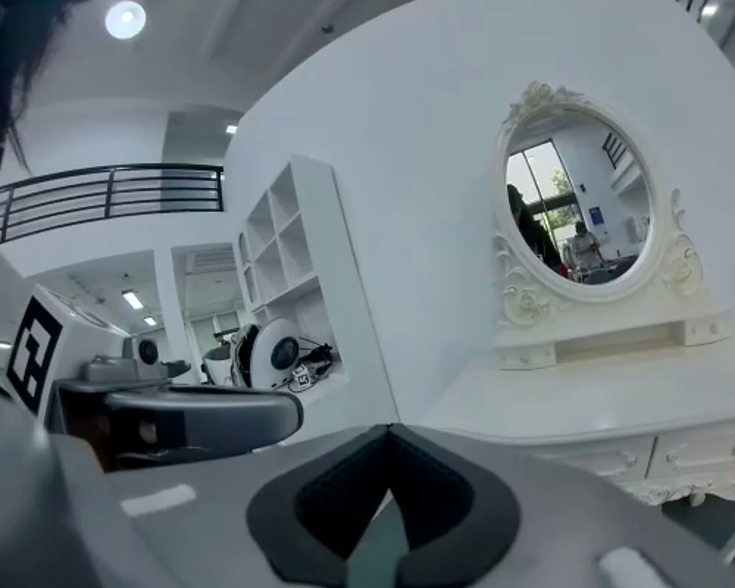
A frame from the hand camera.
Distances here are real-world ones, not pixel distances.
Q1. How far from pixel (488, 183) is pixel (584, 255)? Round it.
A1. around 0.40 m

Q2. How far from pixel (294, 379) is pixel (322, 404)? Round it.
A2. around 0.26 m

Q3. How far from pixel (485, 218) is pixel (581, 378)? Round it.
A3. around 0.58 m

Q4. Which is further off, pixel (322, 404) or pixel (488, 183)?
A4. pixel (322, 404)

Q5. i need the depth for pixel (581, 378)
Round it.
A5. around 0.36 m

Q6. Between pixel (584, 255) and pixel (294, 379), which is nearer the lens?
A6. pixel (584, 255)

